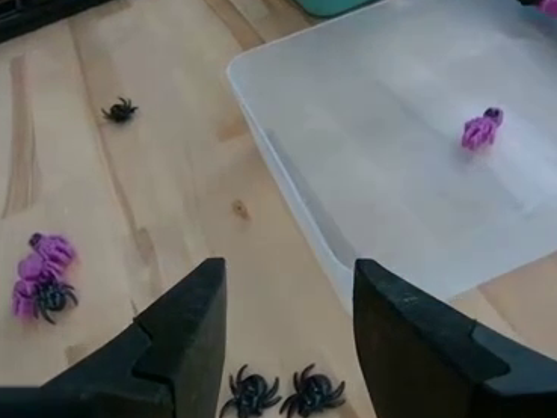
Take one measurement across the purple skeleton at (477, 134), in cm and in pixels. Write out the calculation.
Real span ≈ 3.1 cm
Edges: (461, 144), (502, 119)
Apparent span = √((502 - 461)² + (144 - 119)²) = 48 px
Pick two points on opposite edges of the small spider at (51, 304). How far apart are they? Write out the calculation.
Real span ≈ 2.4 cm
Edges: (44, 319), (63, 282)
Apparent span = √((63 - 44)² + (319 - 282)²) = 42 px
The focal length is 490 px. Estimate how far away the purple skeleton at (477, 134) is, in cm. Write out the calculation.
Distance from the camera = focal length × real span / apparent span = 490 × 3.1 / 48 = 31.6 cm
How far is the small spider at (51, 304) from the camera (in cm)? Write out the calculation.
Distance from the camera = focal length × real span / apparent span = 490 × 2.4 / 42 = 28.0 cm
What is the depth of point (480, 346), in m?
0.069
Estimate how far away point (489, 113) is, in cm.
31.7
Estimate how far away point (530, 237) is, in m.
0.250
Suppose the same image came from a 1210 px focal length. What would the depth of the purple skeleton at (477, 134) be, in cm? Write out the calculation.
Distance from the camera = focal length × real span / apparent span = 1210 × 3.1 / 48 = 78.1 cm
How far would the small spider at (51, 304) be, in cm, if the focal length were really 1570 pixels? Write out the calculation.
Distance from the camera = focal length × real span / apparent span = 1570 × 2.4 / 42 = 89.7 cm
